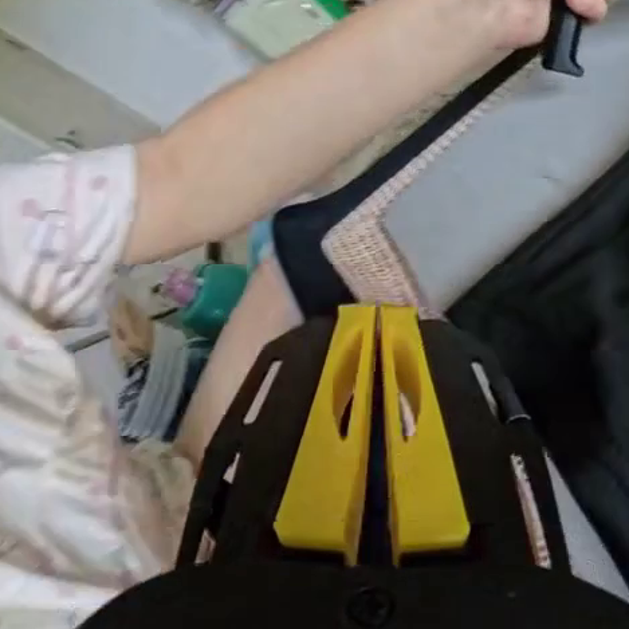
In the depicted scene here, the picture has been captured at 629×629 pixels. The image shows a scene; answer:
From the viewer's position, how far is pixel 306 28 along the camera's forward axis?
8.772ft

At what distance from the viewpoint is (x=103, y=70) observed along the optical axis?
3229mm

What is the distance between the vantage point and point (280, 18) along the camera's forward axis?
258.7 cm

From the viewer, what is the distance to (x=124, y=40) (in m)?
3.036

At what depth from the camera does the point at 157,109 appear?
12.132 feet

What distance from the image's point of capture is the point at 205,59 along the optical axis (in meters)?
3.360

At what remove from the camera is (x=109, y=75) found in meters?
3.286

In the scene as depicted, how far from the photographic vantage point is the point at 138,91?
3.501m

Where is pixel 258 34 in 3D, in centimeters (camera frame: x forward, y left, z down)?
(267.7, 55.2, -232.8)

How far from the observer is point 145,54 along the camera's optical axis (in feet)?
10.490
